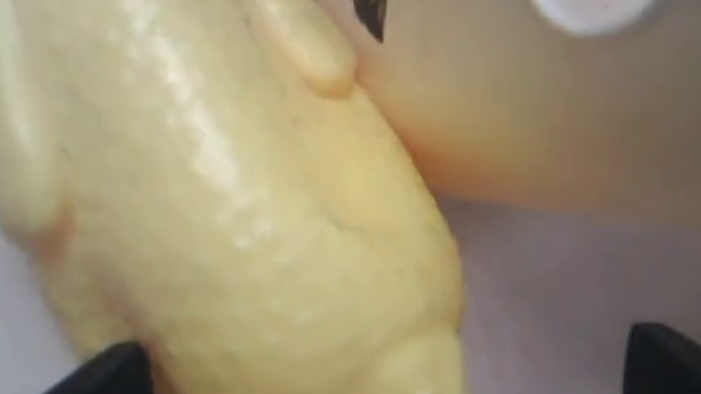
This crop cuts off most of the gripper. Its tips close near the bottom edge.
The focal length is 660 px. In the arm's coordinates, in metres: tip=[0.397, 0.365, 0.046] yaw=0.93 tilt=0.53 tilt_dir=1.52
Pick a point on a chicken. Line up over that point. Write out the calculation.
Chicken: at (211, 198)
Spot straight below the gripper: (390, 390)
Error right in the image ≈ -0.031 m
Error up in the image ≈ 0.035 m
Image right, in the arm's axes = (cos(yaw), sin(yaw)) = (cos(0.93), sin(0.93)) = (0.598, 0.802)
Image up, in the arm's axes = (-sin(yaw), cos(yaw)) = (-0.802, 0.598)
Move = error right · image right + error up · image up = -0.031 · (0.598, 0.802) + 0.035 · (-0.802, 0.598) = (-0.047, -0.004) m
Target = tip + move = (0.397, 0.365) + (-0.047, -0.004) = (0.350, 0.361) m
Distance to move = √((-0.047)² + (-0.004)²) = 0.047 m
Lined up before moving (within 0.02 m)? 0.047 ≥ 0.02, so no
